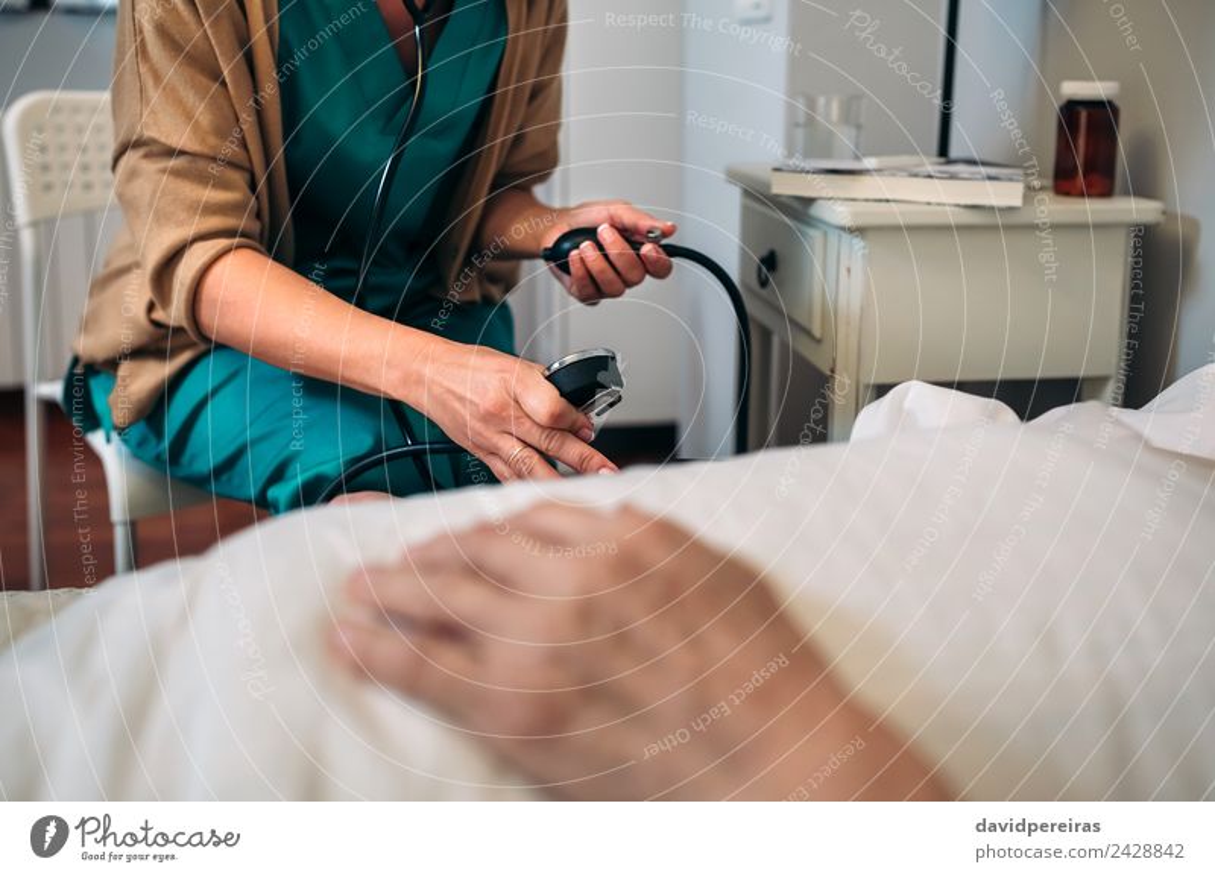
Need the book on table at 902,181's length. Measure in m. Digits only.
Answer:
0.253
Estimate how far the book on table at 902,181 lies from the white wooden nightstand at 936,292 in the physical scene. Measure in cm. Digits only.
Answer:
11.6
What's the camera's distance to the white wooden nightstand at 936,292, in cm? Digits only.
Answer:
195.6
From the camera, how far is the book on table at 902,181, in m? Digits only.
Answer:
1.952
